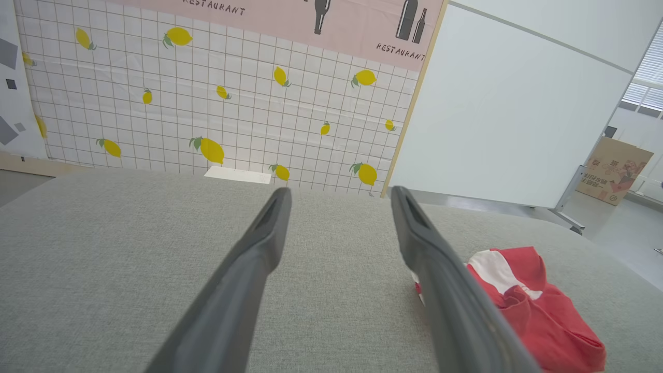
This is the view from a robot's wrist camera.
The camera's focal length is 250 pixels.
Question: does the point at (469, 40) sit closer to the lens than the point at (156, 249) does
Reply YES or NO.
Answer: NO.

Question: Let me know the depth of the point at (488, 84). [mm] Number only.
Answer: 1042

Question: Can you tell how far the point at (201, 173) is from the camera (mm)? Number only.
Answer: 914

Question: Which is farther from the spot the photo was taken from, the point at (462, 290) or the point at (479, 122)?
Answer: point at (479, 122)

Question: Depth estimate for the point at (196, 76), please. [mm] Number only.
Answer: 786

